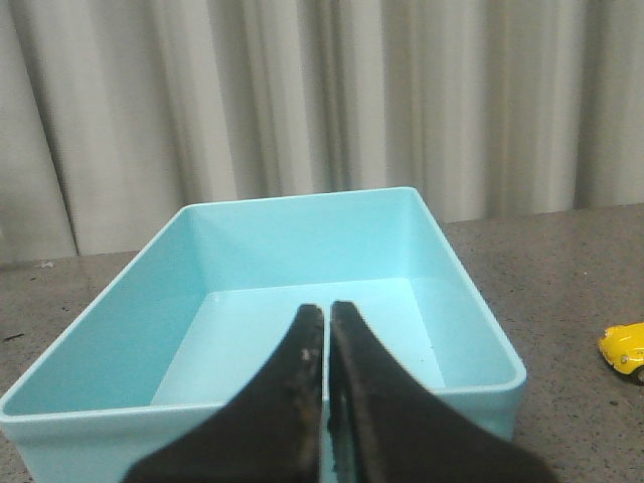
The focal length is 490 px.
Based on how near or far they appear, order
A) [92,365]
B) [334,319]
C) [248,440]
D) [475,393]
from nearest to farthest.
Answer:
[248,440], [334,319], [475,393], [92,365]

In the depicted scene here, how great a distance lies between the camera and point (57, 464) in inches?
9.10

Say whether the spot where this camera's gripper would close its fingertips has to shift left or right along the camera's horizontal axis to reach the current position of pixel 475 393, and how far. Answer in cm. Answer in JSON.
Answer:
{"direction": "right", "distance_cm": 6.5}

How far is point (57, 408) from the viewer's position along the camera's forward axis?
263 millimetres

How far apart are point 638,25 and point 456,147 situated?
0.268m

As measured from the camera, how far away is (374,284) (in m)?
0.527

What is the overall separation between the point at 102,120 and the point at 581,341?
0.583 metres

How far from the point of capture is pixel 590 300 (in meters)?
0.481

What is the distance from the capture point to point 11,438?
0.734 feet

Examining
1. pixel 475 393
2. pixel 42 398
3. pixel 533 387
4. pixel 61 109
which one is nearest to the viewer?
pixel 475 393

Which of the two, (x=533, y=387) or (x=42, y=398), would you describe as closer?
(x=42, y=398)

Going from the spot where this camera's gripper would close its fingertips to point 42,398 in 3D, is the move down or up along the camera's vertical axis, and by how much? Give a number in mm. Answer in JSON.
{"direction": "down", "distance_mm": 57}

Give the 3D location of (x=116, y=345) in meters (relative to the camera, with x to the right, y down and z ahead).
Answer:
(-0.137, 0.082, 0.332)

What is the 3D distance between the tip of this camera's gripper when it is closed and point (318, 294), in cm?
40.1

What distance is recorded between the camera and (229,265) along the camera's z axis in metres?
0.529

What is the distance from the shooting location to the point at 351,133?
661 millimetres

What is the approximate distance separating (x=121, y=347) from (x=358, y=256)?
0.261m

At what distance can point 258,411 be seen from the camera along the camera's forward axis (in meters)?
0.067

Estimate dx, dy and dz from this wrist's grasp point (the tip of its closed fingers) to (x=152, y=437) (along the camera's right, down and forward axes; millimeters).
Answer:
(-76, 63, 108)

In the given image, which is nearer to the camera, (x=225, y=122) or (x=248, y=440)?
(x=248, y=440)

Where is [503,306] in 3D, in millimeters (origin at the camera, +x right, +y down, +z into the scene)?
(174, 82, 480)

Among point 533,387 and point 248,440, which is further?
point 533,387

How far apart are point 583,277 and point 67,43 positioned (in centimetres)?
64.5

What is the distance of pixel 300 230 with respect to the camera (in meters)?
0.517

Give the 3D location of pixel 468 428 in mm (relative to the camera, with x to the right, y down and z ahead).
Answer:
(18, 26, 62)

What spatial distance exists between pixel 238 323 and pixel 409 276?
18.4 centimetres

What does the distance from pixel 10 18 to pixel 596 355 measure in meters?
0.708
